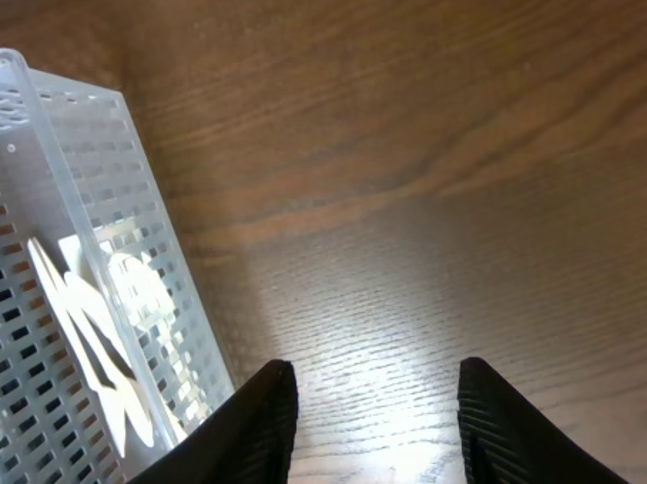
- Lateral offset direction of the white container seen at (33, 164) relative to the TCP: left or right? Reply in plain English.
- The white container seen at (33, 164)? left.
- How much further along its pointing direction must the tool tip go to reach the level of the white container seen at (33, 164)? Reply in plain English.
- 22.9 cm.
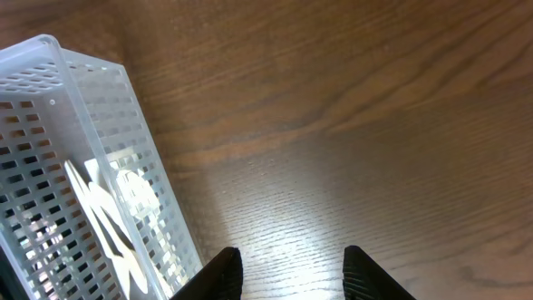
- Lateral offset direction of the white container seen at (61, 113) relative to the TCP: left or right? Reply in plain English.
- The white container seen at (61, 113)? left.
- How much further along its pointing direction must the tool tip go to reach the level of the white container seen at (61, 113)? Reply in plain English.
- 22.7 cm.
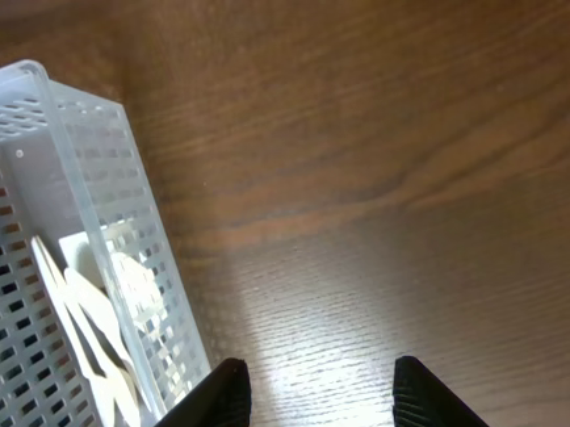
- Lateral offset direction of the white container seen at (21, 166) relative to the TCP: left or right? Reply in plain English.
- The white container seen at (21, 166)? left.
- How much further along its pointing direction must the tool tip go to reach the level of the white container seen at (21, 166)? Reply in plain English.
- 23.5 cm.
